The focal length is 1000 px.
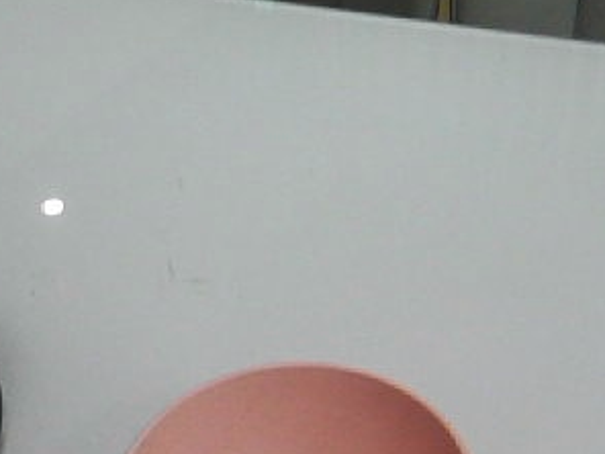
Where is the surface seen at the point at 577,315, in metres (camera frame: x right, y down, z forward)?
(0.148, 0.048, 0.539)

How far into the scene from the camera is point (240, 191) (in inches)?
25.77

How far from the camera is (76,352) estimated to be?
0.522 meters

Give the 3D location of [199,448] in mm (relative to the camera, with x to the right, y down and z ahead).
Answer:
(-42, 90, 407)

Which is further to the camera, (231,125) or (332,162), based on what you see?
(231,125)

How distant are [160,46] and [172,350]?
1.295 feet

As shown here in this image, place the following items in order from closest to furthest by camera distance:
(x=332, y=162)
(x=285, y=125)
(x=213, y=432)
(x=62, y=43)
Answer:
(x=213, y=432), (x=332, y=162), (x=285, y=125), (x=62, y=43)

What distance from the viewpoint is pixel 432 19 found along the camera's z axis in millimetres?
1069

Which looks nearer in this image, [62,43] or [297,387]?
[297,387]

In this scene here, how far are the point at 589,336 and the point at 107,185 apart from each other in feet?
1.064

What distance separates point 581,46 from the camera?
32.67 inches

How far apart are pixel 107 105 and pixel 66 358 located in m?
0.293

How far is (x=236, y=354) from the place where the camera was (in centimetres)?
51.7

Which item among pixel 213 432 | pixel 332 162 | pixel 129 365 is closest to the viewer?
pixel 213 432

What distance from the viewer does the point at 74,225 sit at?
624mm

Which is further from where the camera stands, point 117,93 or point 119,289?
point 117,93

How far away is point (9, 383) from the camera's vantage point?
1.650 ft

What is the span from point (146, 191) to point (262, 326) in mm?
164

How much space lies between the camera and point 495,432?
1.531 ft

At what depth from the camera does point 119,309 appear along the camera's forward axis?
21.71 inches

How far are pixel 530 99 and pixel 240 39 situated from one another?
25.3 centimetres

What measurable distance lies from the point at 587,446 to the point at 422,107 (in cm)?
34.9

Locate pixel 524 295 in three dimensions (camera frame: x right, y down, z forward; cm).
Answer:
(12.3, 3.8, 55.4)
